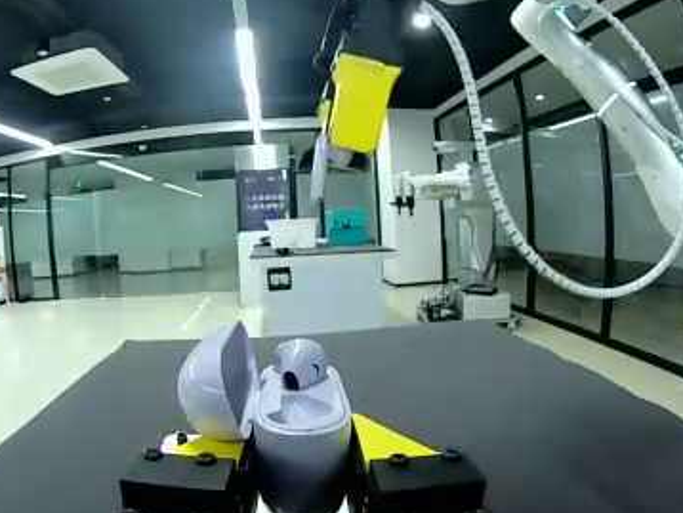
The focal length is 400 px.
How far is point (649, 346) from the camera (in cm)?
193.2
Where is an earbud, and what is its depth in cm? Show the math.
Location: (298, 357)
Opposite edges: (275, 365), (327, 365)
Size in pixels = 327 − 275 = 52 px
Actual size ≈ 1.5 cm
Depth = focal length × actual size ÷ size in pixels = 400 × 1.5 ÷ 52 = 11.5 cm
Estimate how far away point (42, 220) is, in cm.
454.6
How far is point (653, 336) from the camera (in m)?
1.915
